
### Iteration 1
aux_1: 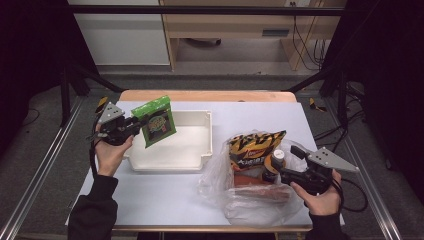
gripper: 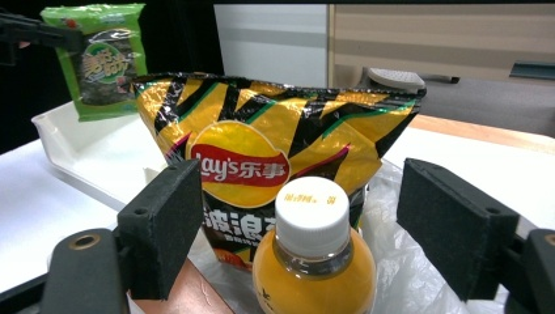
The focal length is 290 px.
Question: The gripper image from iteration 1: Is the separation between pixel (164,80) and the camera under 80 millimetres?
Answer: no

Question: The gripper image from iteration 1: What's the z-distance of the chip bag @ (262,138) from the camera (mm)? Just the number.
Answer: 146


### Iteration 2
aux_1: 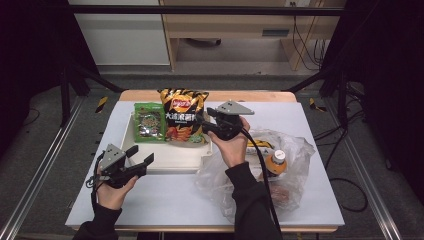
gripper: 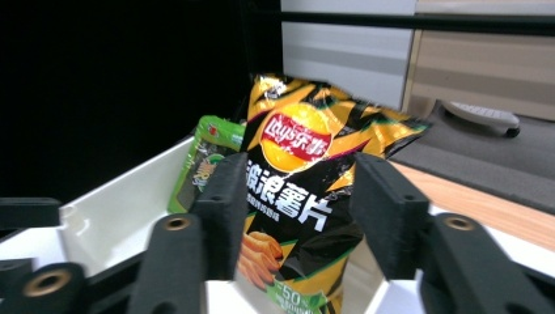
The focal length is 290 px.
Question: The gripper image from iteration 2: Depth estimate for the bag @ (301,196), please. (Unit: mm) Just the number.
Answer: 210

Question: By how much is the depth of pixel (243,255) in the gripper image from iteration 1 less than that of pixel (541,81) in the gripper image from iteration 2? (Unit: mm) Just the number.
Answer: 816

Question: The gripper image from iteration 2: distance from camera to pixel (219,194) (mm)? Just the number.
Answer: 76

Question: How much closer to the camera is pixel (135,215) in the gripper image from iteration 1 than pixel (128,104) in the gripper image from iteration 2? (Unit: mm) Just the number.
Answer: 1148

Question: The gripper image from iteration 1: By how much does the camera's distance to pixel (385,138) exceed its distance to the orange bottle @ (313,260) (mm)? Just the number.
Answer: 23

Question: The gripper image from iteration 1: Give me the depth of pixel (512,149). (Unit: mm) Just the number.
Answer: 385

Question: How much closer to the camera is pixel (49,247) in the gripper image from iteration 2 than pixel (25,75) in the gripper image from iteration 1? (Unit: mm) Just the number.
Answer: 763

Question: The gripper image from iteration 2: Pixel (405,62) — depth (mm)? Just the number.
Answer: 1259

